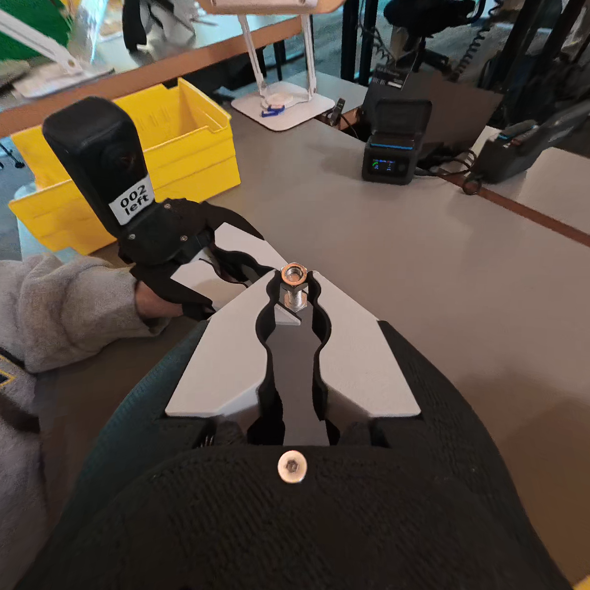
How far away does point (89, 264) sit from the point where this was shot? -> About 0.246 metres.
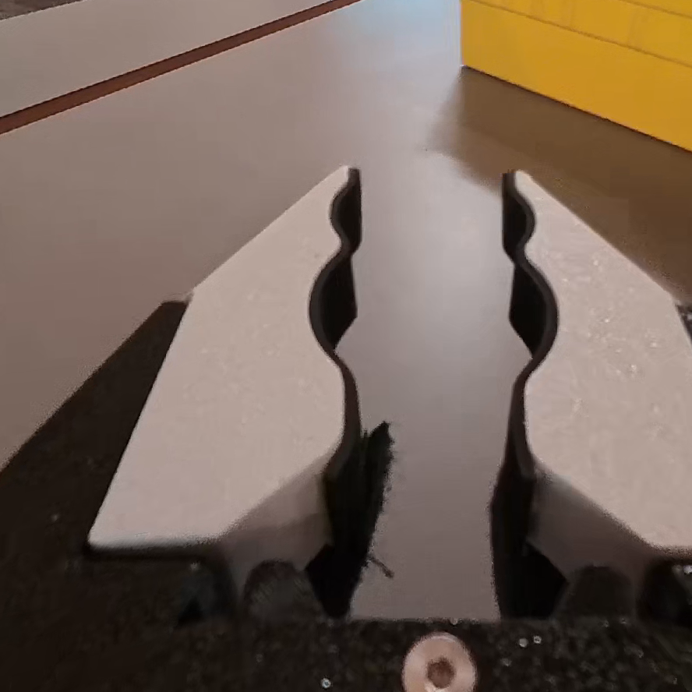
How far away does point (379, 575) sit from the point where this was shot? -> About 0.182 metres.
